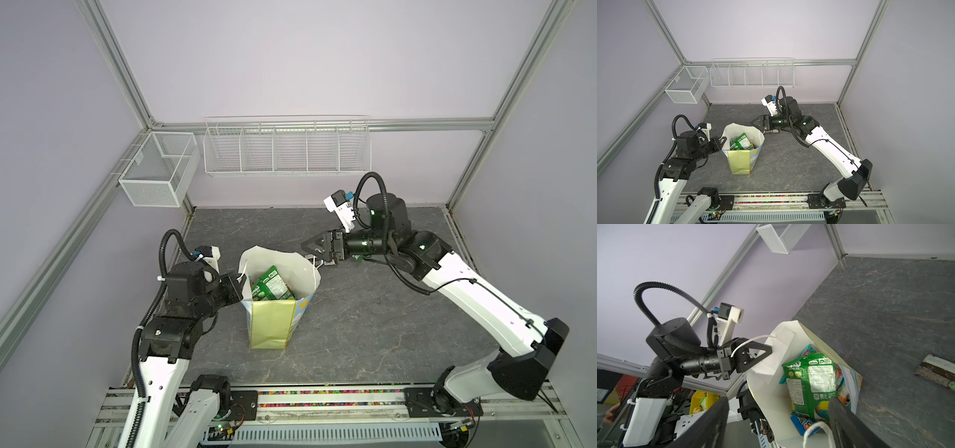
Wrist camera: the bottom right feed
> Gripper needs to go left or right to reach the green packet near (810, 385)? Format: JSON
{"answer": "right"}
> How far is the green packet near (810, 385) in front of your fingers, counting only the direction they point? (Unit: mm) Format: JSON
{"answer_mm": 158}
